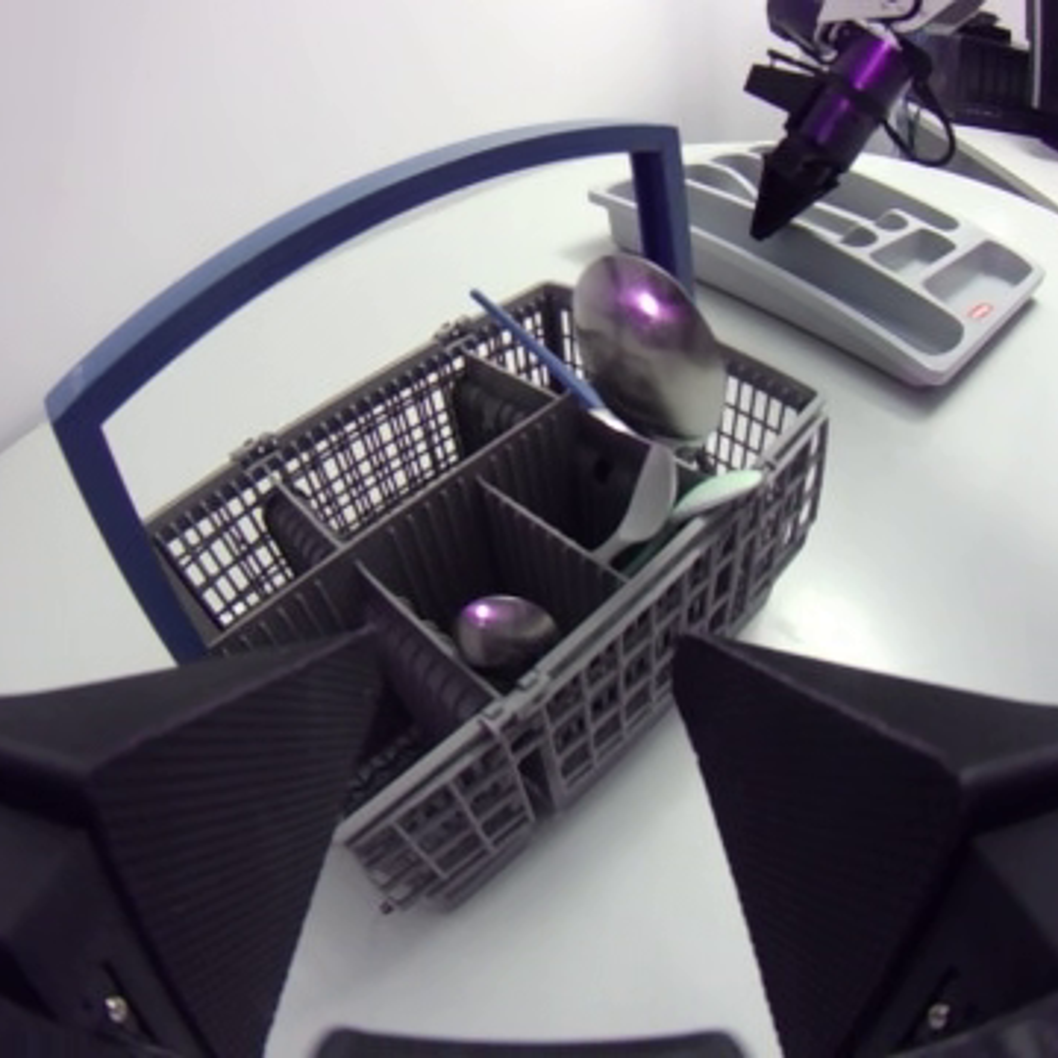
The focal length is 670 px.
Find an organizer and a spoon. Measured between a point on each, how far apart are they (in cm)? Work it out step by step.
Organizer: at (433, 498), depth: about 21.9 cm
Spoon: at (506, 633), depth: about 16.7 cm
Gap across the image: about 4.2 cm
Depth gap = 21.9 - 16.7 = 5.2 cm
Distance = sqrt(gap across the image^2 + depth gap^2) = sqrt(4.2^2 + 5.2^2) = 6.7 cm
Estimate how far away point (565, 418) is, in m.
0.25
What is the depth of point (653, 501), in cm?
21.7
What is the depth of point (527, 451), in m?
0.24
